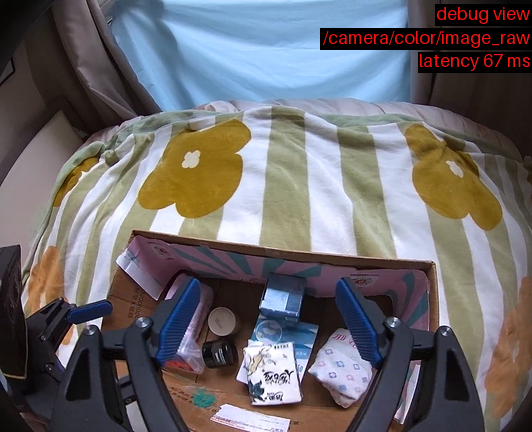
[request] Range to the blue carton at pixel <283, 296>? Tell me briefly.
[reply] About 18.5cm from the camera.
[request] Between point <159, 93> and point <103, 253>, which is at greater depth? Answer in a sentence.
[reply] That would be point <159, 93>.
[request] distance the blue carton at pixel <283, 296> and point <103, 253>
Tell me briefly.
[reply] Around 35.7cm, point to point.
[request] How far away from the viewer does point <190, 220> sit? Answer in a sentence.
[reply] The camera is 33.1cm from point <190, 220>.
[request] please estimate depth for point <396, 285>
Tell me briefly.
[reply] Close to 16.6cm.
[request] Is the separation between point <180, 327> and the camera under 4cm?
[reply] no
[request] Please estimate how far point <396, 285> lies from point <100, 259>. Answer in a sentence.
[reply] It's about 47.7cm.
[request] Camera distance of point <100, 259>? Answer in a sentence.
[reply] The depth is 30.4cm.
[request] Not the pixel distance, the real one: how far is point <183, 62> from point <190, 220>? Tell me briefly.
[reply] About 72.2cm, straight-line.
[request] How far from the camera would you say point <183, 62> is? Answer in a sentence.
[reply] That's 56.9cm.
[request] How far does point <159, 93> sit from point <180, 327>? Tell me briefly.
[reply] Approximately 99.6cm.
